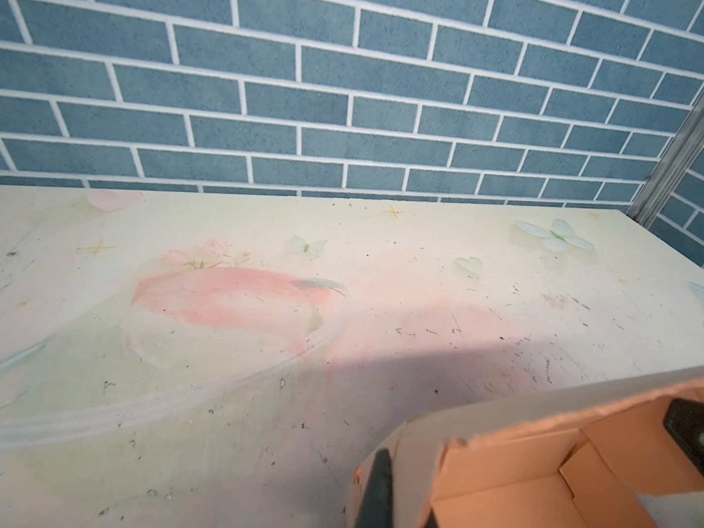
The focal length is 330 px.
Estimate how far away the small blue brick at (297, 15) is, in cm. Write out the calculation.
Physical size ≈ 11.8 cm
Opposite edges: (238, 5), (352, 25)
Apparent size = √((352 − 238)² + (25 − 5)²) = 116 px
Depth = focal length × physical size / apparent size = 330 × 11.8 / 116 = 33.6 cm
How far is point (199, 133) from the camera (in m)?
0.402
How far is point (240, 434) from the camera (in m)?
0.215
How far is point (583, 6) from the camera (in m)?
0.420
